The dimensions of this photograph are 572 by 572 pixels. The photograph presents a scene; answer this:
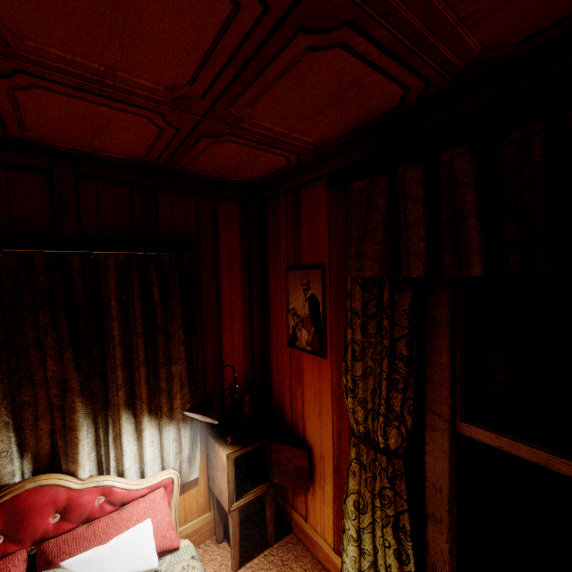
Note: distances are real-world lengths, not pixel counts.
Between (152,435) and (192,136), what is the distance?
1940 mm

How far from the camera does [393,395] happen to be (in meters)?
1.38

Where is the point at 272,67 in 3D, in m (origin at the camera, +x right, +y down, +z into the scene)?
(-0.05, -0.81, 1.06)

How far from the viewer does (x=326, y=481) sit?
2.03 m

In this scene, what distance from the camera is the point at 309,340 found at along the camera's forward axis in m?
2.09

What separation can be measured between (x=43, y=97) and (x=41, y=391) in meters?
1.53

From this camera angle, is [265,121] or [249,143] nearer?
[265,121]

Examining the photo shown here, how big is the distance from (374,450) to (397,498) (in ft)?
0.74

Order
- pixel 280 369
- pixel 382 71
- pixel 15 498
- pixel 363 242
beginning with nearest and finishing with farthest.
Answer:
pixel 382 71 < pixel 363 242 < pixel 15 498 < pixel 280 369

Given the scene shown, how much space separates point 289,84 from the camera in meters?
1.15

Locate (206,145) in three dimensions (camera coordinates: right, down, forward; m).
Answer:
(-0.46, -0.82, 1.67)

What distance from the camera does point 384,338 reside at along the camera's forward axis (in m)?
1.39

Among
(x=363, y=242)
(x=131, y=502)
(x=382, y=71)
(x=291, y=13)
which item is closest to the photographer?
(x=291, y=13)

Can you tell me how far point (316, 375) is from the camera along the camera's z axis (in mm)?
2061

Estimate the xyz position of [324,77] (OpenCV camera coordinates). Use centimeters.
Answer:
(15, -81, 112)

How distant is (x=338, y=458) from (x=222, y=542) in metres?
1.31

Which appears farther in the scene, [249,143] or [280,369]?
[280,369]

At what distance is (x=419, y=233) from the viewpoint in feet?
3.87

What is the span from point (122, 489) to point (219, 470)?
624 millimetres

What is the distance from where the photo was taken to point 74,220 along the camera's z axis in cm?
178

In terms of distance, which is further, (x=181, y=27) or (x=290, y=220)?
(x=290, y=220)

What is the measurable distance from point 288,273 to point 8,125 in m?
1.77

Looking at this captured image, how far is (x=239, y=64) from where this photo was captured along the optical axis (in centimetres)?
104
